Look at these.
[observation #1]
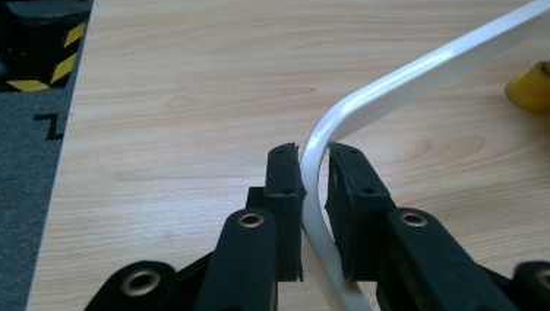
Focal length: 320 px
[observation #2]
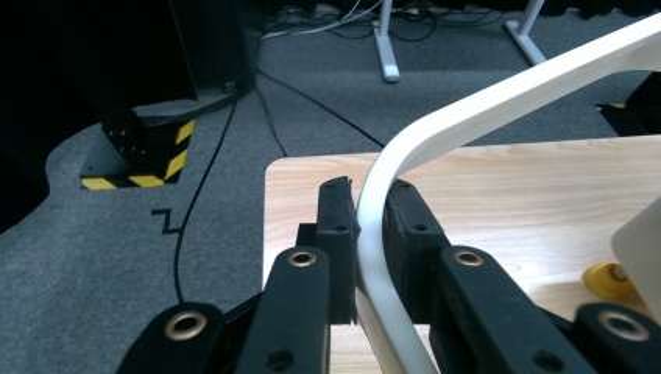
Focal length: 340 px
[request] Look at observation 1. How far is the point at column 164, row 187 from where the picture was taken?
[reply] 19.9 cm
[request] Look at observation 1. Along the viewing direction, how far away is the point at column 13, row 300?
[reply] 70.5 cm
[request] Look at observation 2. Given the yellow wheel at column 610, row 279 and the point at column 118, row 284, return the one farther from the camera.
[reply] The point at column 118, row 284
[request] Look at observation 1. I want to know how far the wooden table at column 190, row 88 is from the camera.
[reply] 24.1 cm
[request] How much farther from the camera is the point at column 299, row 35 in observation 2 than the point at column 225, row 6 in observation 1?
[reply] 146.6 cm
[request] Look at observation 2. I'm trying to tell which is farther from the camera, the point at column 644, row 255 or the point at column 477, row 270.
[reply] The point at column 644, row 255
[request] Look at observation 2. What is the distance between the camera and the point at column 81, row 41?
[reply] 93.1 cm
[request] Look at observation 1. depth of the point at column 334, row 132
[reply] 11.4 cm
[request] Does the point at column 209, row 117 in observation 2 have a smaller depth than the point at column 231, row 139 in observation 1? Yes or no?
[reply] No
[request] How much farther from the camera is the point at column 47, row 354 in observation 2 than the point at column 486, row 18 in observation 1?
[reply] 54.6 cm
